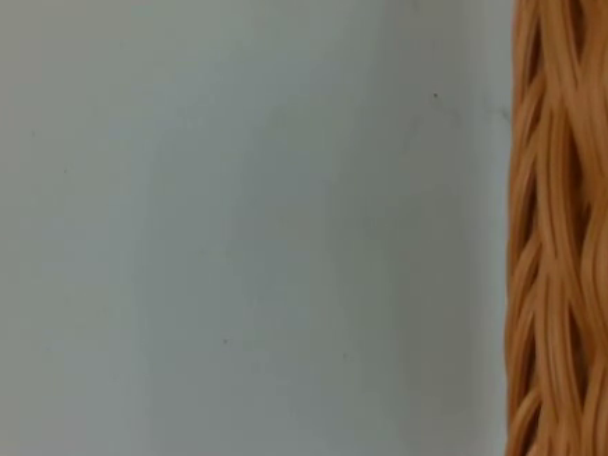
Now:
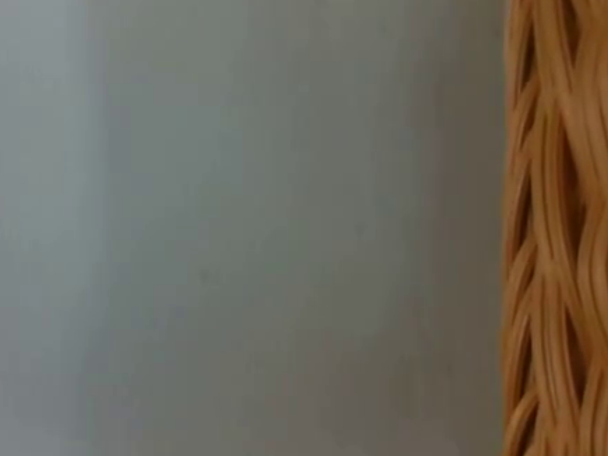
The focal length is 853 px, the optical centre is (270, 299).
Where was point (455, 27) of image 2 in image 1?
out of view
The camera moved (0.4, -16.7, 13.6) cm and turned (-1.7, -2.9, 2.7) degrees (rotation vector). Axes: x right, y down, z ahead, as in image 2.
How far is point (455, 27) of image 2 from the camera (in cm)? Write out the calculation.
Match in image 1: out of view, so can't triangulate
Estimated depth ≈ 19.8 cm
